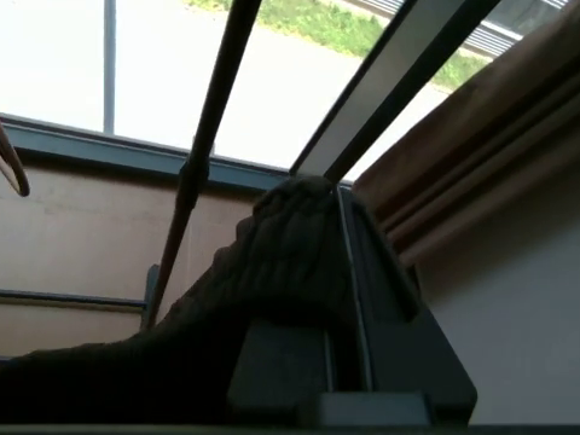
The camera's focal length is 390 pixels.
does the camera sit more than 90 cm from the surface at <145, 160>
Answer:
Yep.
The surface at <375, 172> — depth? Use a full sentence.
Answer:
Relative to the camera, the surface at <375, 172> sits at a depth of 129.0 cm.
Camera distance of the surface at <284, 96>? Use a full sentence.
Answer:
Measured from the camera, the surface at <284, 96> is 120.2 cm away.
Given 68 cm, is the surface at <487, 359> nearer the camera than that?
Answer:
Nope.
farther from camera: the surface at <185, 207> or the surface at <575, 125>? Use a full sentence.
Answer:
Comparing how far the surface at <185, 207> and the surface at <575, 125> are from the camera, the farther is the surface at <575, 125>.
